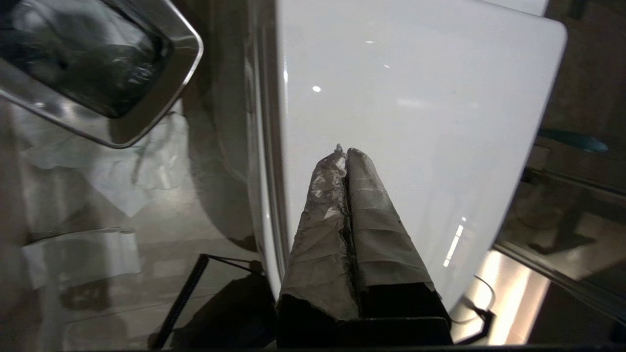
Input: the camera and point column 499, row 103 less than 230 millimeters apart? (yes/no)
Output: No.
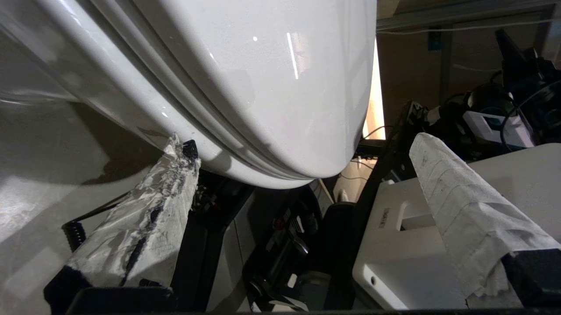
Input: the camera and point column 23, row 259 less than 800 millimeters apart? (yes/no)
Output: Yes.
